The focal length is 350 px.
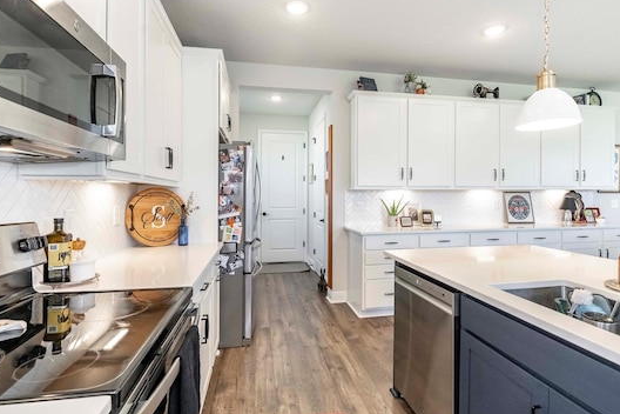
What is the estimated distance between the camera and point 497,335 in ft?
4.15

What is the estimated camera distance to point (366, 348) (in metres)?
2.87

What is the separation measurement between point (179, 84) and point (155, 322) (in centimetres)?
205

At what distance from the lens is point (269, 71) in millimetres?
3947

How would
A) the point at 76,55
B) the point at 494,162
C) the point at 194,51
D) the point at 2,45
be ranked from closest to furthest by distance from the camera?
the point at 2,45, the point at 76,55, the point at 194,51, the point at 494,162

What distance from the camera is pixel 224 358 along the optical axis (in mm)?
2731

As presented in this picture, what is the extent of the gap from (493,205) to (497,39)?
203 centimetres

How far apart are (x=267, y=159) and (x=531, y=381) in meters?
5.60

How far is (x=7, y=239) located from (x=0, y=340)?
1.50 feet

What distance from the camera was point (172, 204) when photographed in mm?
2604

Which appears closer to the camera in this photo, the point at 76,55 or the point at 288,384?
the point at 76,55

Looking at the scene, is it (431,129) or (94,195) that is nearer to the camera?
(94,195)

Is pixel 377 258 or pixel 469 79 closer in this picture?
pixel 377 258

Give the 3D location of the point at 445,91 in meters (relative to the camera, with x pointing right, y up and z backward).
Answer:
(1.65, 1.40, -4.29)

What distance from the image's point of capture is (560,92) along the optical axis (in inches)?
68.9

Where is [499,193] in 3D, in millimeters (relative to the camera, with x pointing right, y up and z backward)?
(2413, 168, -4436)

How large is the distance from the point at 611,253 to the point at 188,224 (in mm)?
4658

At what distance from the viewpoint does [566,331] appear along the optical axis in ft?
3.13

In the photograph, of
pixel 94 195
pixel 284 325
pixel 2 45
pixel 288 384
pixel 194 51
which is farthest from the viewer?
pixel 284 325

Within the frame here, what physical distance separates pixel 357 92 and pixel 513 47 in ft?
5.03

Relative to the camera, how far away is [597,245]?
13.1ft

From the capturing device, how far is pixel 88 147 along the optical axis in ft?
3.69

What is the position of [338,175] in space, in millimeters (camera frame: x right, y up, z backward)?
(338, 355, -4091)
